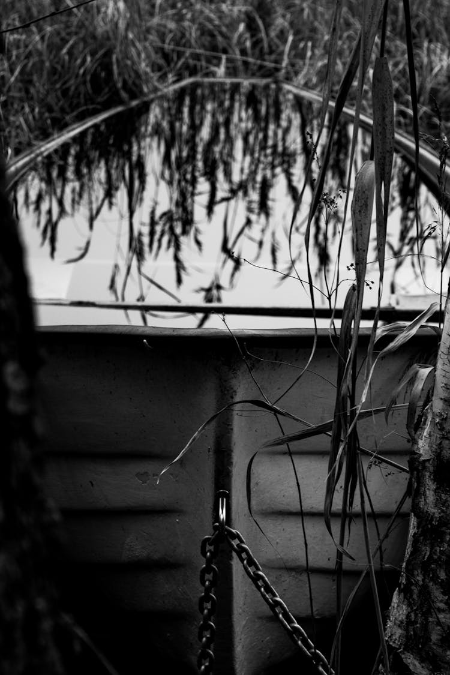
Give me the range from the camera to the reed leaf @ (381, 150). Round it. 6 feet
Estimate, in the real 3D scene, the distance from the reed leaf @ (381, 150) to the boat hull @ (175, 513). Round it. 3 feet
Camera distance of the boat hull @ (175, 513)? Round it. 8 feet
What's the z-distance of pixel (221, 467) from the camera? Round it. 8 feet
